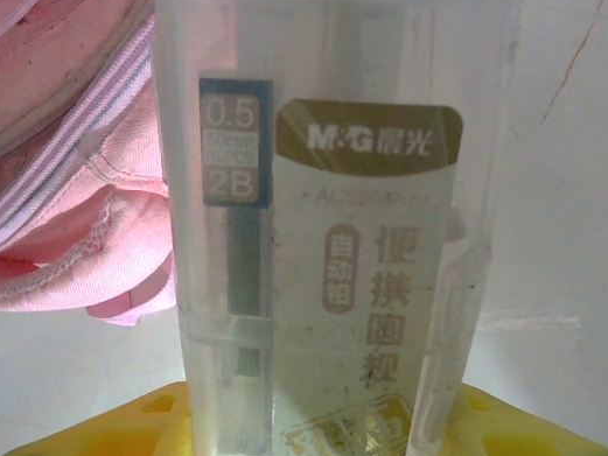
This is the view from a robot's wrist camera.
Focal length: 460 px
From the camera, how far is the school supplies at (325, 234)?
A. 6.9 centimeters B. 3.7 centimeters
A
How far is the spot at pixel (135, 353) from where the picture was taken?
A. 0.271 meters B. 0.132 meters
A
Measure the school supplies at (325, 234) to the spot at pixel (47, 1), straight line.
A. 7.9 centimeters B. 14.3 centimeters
B
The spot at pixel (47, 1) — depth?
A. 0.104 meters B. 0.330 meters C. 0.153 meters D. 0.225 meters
C
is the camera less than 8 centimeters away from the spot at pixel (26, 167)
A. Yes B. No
B
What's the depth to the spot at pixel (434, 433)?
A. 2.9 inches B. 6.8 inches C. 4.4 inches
A
